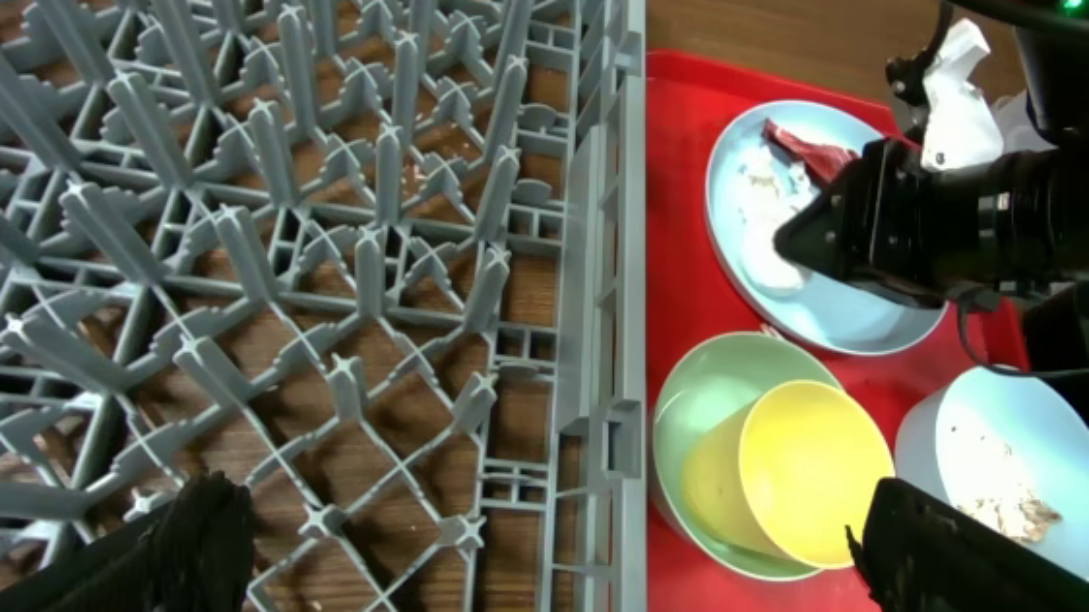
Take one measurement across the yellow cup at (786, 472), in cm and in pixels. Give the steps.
Physical size ≈ 8.0 cm
Edges: (750, 549), (827, 386)
Apparent size = √((827 − 750)² + (549 − 386)²) = 180 px
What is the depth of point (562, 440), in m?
0.323
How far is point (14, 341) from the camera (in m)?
0.208
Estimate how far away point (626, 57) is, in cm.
32.8
